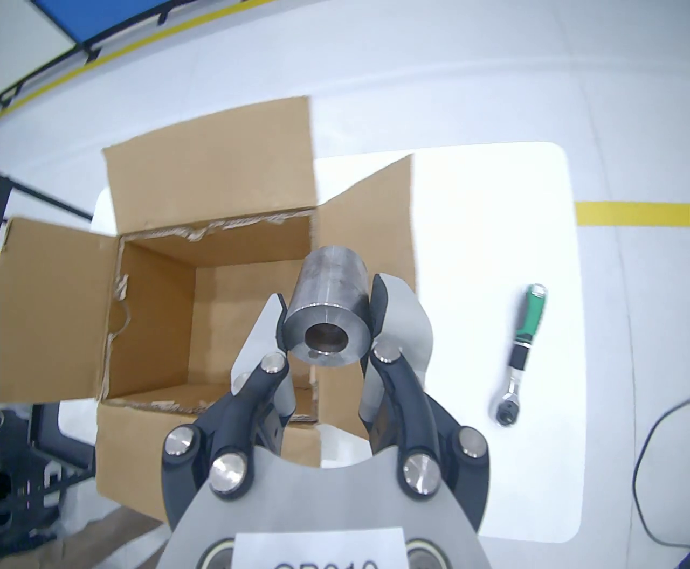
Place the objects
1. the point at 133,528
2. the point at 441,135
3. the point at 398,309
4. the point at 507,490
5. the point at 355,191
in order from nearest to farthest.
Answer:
the point at 398,309, the point at 355,191, the point at 507,490, the point at 133,528, the point at 441,135

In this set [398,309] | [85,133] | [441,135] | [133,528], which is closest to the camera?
[398,309]

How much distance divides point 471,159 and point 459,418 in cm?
41.2

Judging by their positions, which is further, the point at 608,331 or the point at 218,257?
the point at 608,331

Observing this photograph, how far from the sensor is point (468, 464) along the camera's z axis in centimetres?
6.4

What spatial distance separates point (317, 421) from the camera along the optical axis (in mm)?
263

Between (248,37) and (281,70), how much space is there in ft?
1.45

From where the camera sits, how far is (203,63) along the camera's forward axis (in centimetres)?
156.0

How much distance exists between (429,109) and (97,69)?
102.41 inches

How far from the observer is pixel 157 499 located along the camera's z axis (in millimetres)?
272

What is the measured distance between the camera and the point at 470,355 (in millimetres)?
377

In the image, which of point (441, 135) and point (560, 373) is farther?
point (441, 135)

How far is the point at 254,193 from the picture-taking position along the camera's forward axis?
304mm

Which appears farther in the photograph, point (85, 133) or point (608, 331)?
point (85, 133)

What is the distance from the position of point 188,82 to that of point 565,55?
208.6 centimetres

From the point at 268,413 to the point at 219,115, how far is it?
35.2cm

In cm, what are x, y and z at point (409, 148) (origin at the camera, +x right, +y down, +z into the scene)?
(31.4, -60.8, 114.7)

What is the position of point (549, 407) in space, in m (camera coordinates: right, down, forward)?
(0.288, 0.170, 0.343)

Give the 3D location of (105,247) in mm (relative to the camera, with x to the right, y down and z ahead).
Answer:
(-336, -52, 357)

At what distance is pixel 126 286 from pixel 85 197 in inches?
69.36

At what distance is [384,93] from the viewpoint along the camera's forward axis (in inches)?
48.61

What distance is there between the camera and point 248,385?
0.08 meters

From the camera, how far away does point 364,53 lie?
131.1cm
